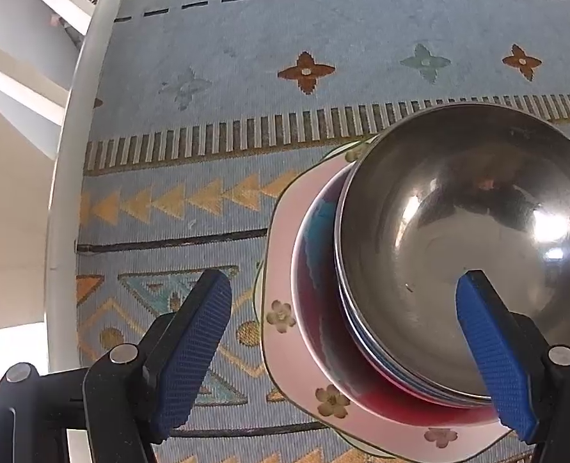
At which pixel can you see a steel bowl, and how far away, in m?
[484, 251], 0.149 m

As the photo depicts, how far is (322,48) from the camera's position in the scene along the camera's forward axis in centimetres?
29.4

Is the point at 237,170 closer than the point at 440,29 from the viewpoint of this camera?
Yes

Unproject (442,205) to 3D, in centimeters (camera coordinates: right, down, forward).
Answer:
(6.4, -1.0, 15.2)

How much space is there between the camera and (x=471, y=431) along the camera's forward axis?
6.62 inches

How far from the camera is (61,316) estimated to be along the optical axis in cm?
24.9

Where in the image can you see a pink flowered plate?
[286, 322]

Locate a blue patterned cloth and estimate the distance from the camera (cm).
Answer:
[344,34], 29.7 cm

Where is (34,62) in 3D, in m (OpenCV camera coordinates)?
(-0.777, -0.462, 0.930)

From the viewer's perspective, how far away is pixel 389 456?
0.569 ft

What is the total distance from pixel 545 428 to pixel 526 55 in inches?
13.54

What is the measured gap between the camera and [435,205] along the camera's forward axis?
15.2cm

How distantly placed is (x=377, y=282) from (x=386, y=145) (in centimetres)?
5.1

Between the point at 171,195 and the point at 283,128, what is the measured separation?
0.093 m

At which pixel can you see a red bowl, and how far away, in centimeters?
(337, 348), 13.9 centimeters

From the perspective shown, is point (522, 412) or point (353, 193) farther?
point (353, 193)

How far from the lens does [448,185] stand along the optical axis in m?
0.151

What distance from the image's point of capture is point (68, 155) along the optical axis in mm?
283

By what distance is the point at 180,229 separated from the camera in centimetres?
26.1

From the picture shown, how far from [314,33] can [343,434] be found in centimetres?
29.4
